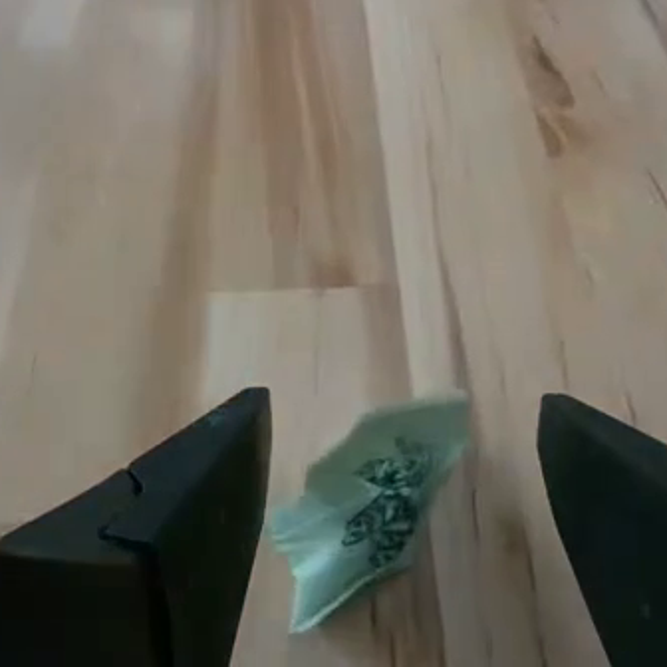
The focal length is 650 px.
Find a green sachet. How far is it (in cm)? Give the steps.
Location: (344, 531)
Opposite edges: (295, 577), (467, 412)
Apparent size = √((467 - 295)² + (577 - 412)²) = 238 px
Physical size ≈ 4.7 cm
Distance = focal length × physical size / apparent size = 650 × 4.7 / 238 = 12.8 cm
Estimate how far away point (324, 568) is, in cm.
11.6
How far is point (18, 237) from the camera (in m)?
0.15
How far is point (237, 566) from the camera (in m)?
0.09
